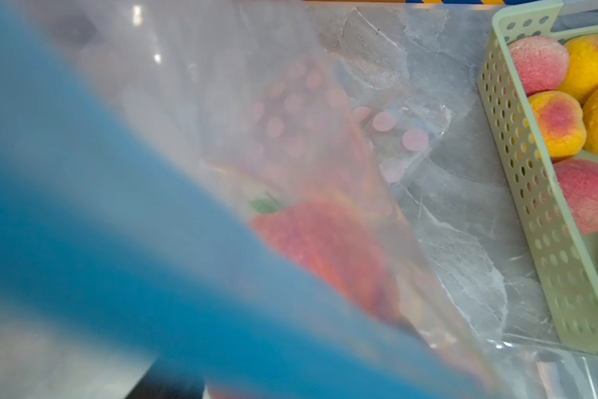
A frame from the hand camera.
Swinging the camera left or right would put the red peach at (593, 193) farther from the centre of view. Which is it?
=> left
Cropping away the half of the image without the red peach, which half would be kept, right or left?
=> right
